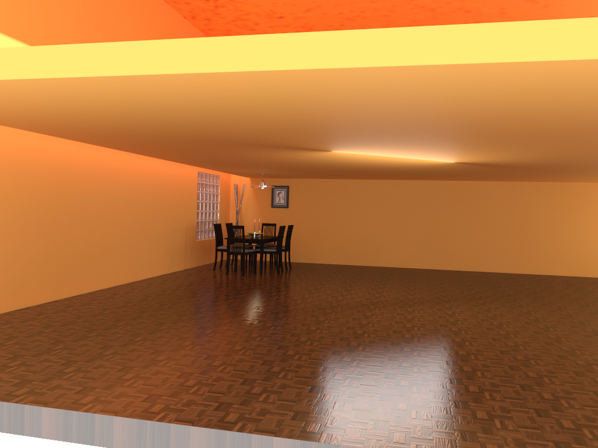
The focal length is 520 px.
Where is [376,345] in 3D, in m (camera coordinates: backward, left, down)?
(-4.17, -0.62, 0.98)

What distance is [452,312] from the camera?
5.65 m

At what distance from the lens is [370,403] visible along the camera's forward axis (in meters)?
2.89

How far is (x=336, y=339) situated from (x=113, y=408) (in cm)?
204

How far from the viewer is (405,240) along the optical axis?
1012 centimetres

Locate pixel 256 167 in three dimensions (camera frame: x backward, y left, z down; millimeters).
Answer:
(-8059, 659, -877)

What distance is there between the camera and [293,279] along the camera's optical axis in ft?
26.3

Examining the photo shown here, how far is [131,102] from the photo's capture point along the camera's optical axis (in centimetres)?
323

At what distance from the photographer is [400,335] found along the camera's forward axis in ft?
14.9

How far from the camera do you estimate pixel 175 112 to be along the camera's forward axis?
3.55m

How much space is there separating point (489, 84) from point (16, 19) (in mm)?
4629

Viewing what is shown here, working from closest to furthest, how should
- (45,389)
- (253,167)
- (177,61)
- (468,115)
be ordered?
(177,61), (45,389), (468,115), (253,167)

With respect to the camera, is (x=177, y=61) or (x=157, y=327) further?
(x=157, y=327)

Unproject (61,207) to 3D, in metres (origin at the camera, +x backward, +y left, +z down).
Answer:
(-5.75, 2.64, -0.18)

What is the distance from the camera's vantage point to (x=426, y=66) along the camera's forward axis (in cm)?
227

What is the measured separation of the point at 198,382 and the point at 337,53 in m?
2.08

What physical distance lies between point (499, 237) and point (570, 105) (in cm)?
717

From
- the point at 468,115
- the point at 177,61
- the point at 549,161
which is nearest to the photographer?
the point at 177,61

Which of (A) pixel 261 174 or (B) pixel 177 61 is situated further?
(A) pixel 261 174

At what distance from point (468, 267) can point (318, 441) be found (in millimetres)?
8106

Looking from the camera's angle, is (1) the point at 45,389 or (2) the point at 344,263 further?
(2) the point at 344,263

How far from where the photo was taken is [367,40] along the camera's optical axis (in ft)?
7.55

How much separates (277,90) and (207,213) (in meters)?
7.21
